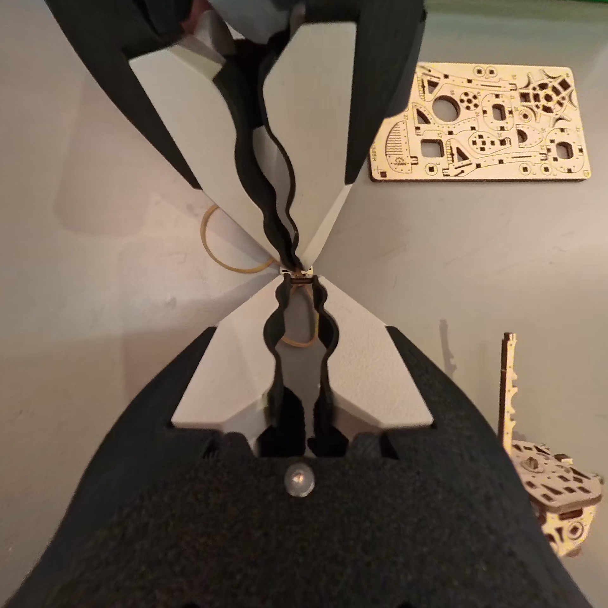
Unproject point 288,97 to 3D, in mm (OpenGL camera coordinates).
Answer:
(-5, 59, -72)

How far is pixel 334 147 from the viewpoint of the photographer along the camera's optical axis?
0.269 feet

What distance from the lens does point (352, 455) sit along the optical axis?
0.06 metres

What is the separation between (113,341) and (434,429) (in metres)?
0.17

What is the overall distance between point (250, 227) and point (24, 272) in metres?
0.14

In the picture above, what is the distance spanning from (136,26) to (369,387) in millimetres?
112

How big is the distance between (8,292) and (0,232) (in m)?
0.04

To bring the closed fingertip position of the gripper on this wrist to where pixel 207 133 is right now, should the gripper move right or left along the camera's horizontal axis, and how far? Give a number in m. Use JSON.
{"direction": "left", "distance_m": 0.031}

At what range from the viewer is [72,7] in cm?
6.4

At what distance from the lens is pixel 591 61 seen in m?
0.20

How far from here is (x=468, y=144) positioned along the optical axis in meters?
0.18

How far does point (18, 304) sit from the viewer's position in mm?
145

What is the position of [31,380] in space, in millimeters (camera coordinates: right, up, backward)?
(-151, -42, -141)

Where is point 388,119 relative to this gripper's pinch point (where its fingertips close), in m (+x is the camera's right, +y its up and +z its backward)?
(0.060, 0.114, -0.026)

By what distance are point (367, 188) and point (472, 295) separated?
102 millimetres

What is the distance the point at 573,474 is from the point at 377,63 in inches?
7.91

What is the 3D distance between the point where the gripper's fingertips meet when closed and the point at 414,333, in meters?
0.08

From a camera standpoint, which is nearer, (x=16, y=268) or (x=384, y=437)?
(x=384, y=437)

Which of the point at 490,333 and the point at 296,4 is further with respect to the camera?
the point at 490,333

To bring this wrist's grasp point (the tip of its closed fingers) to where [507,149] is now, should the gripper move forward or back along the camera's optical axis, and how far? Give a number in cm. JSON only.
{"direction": "forward", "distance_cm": 3.2}

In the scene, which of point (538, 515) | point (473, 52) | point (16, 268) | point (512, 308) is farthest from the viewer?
point (473, 52)

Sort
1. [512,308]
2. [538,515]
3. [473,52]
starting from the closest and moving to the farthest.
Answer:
[538,515] → [512,308] → [473,52]

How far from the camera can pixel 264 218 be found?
0.11 meters

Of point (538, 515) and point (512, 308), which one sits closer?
point (538, 515)

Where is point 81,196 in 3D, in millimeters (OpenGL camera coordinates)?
(-136, 66, -156)

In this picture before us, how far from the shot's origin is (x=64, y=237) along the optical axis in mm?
152

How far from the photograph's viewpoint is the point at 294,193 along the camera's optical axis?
9.8 centimetres
